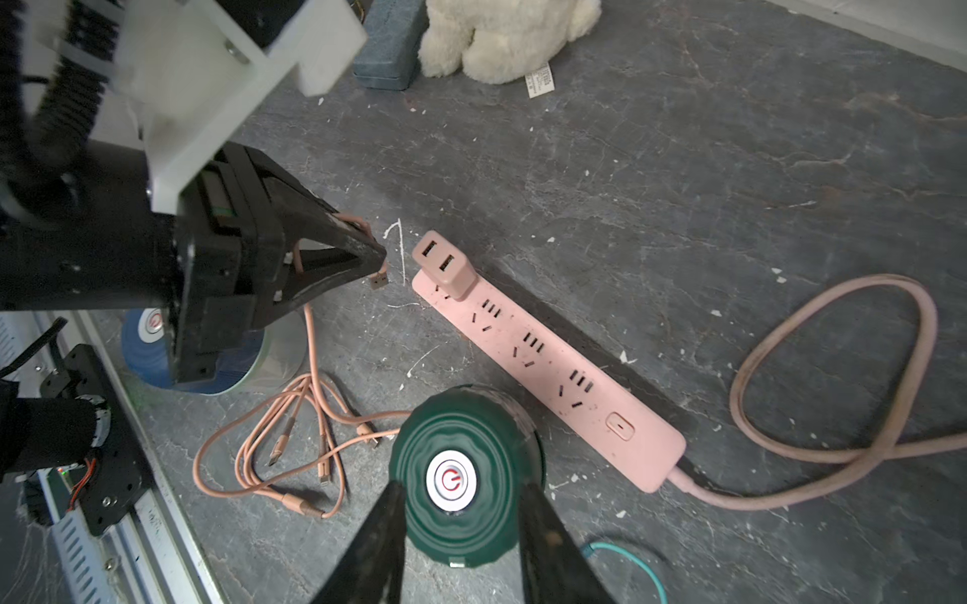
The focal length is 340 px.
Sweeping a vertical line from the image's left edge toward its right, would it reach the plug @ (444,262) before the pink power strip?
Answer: Yes.
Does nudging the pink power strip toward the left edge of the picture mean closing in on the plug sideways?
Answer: Yes.
